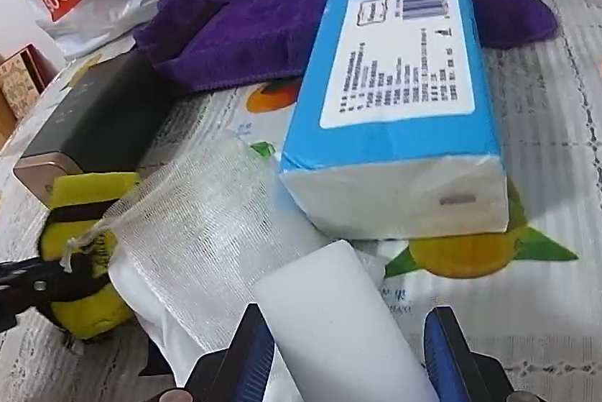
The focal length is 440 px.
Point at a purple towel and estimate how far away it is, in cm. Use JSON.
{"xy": [258, 38], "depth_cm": 30.0}
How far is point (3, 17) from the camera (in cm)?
69.4
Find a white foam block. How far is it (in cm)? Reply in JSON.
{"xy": [370, 398], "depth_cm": 9.7}
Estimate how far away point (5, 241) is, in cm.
31.9
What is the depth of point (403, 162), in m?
0.163
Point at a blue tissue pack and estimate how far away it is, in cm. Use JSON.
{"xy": [390, 148], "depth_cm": 16.6}
